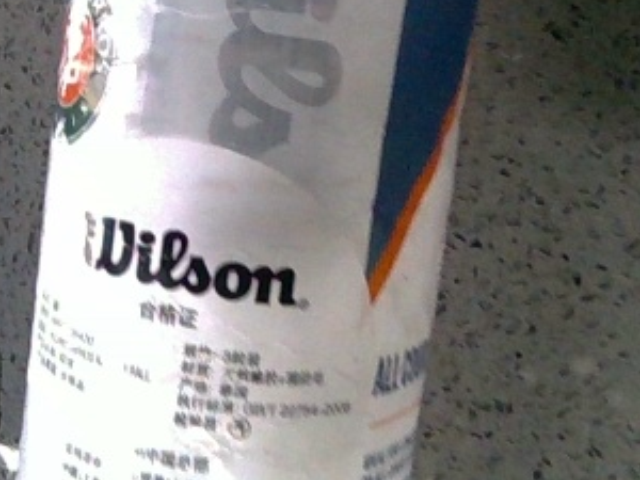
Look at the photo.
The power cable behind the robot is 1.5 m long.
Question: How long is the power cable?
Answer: 1.5 m

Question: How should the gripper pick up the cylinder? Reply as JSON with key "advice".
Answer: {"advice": "Grip it across its curved sides near the middle, firmly enough that it doesn't slip but without crushing it."}

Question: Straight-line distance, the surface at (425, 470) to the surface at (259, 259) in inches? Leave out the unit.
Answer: 3.5

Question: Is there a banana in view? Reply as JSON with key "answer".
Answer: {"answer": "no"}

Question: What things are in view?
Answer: A white labelled cylinder, a speckled grey surface

